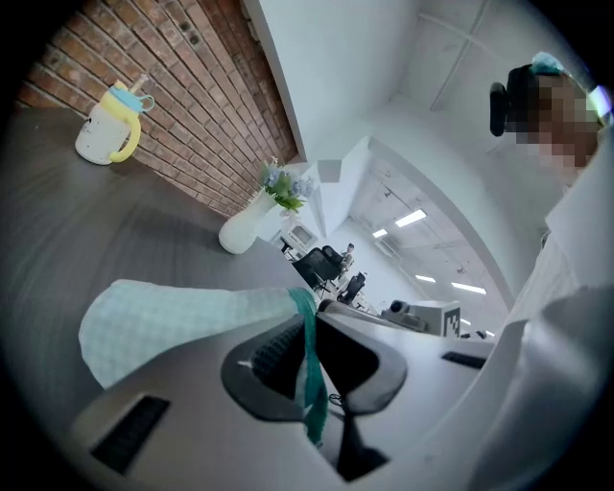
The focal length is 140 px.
Comparing point (224, 266) with point (418, 293), the nearer to the camera is point (224, 266).
Measured from the camera, point (176, 254) is 0.218 metres away.
Of point (379, 144) and point (289, 187), the one in front from the camera's view is point (289, 187).
Point (379, 144) and point (418, 293) sit about 5.811 metres from each other.
The straight-line distance between point (197, 237) and point (224, 266) is 0.106 metres.
